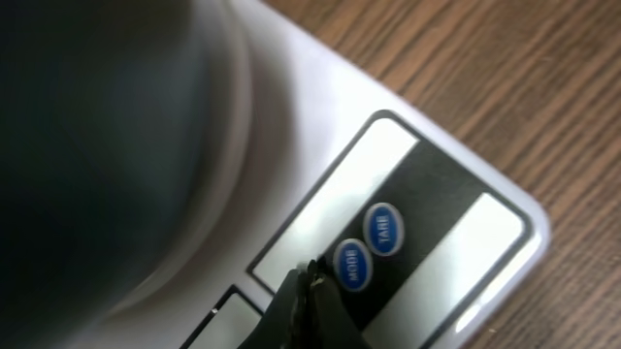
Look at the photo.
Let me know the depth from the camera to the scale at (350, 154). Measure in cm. approx. 9.7 cm
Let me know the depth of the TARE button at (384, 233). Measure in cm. approx. 9.4 cm
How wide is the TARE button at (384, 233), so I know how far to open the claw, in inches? approx. 0.4 in
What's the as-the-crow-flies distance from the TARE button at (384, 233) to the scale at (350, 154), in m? approx. 0.026 m
